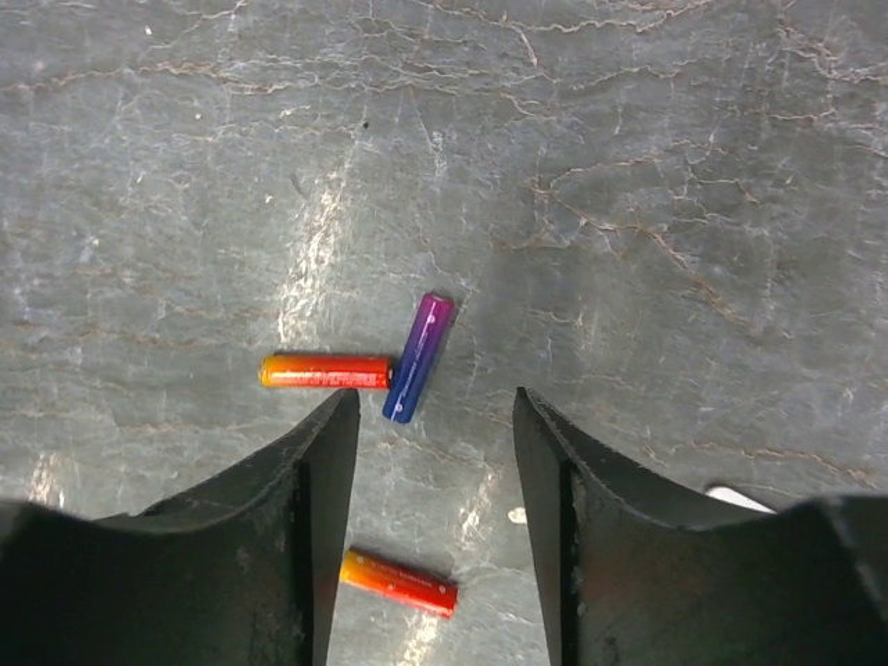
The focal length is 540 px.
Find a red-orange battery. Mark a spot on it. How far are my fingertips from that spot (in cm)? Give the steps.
Where the fingertips would meet: pixel (433, 400), depth ≈ 14.9 cm
Red-orange battery: pixel (330, 371), depth ≈ 17.5 cm
Forward = object depth − fingertip depth = 17.5 − 14.9 = 2.6 cm
Right of the fingertips ≈ -3.3 cm
Down from the fingertips ≈ -0.6 cm
Total distance = √(forward² + right² + down²) = √(2.6² + (-3.3)² + (-0.6)²) = 4.2 cm
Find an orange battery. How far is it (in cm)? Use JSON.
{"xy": [414, 588], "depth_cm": 18.9}
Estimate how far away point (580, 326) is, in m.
0.173
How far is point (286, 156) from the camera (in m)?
0.172
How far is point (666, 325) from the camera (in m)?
0.171
